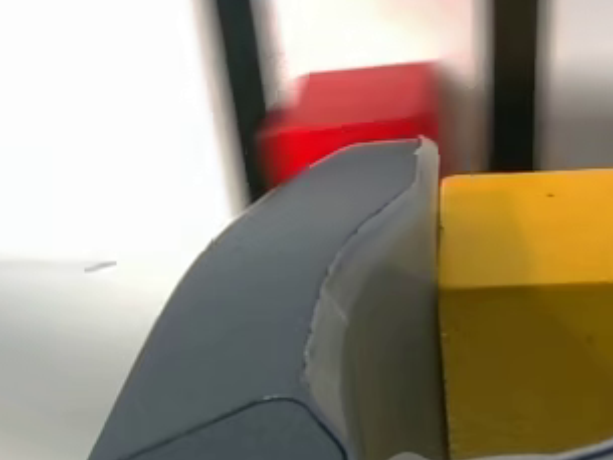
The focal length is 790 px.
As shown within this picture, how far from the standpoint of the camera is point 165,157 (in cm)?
25.5

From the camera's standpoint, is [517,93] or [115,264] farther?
[115,264]

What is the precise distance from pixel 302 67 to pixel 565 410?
138mm

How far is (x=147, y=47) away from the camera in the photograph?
23.6 centimetres

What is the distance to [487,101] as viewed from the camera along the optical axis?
0.226m

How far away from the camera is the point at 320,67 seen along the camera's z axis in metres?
0.229

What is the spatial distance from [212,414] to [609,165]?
186mm

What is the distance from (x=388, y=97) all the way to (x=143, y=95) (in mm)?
80

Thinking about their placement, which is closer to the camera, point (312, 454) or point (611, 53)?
point (312, 454)

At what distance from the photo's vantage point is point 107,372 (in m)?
0.309

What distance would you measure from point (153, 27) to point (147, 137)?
0.036m

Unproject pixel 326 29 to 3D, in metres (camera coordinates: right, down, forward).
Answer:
(0.006, -0.057, 0.223)

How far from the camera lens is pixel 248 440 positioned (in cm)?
7.4

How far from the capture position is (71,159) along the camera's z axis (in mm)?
261

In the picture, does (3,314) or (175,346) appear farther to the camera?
(3,314)

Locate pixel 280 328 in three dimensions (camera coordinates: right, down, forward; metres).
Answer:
(-0.003, 0.010, 0.085)

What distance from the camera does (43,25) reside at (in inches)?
9.38
